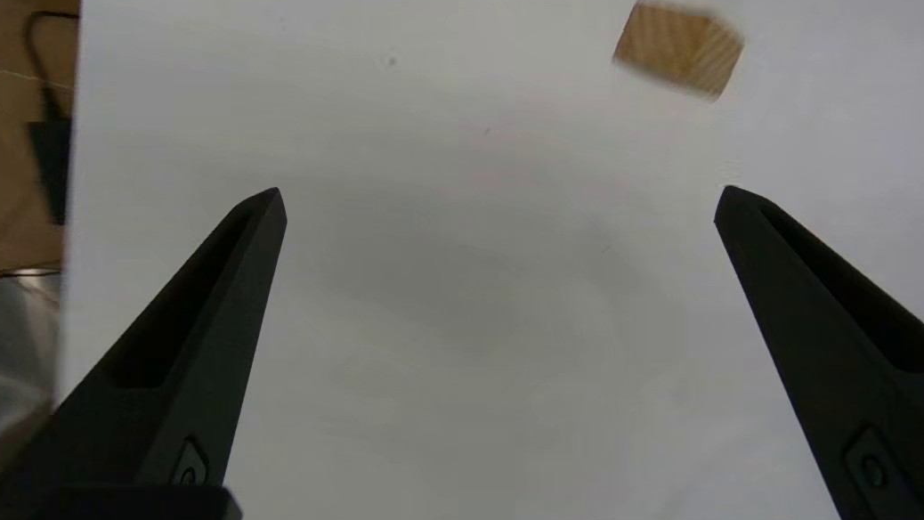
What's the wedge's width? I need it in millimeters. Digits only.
31
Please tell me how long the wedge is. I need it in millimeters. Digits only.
49
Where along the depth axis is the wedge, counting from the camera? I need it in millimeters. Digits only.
234
